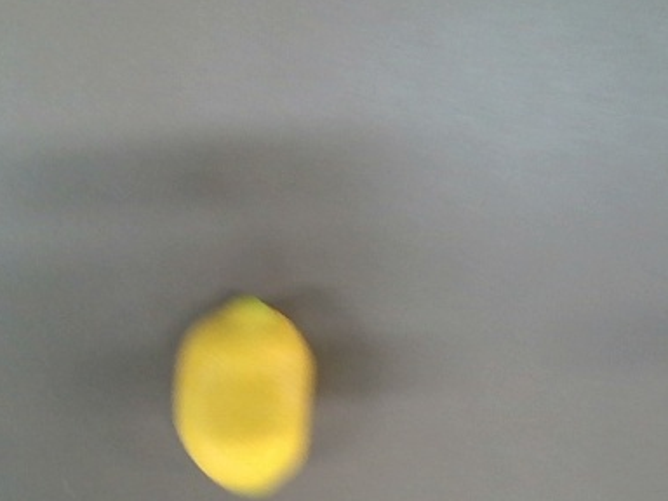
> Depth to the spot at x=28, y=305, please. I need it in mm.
It's about 332 mm away.
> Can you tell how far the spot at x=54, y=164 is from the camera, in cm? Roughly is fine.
Estimated at 32 cm.
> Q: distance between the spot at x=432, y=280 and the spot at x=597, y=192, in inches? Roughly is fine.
That's roughly 3 in.
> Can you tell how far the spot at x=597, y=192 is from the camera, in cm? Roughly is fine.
Roughly 31 cm from the viewpoint.
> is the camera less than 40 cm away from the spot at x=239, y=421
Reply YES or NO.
YES
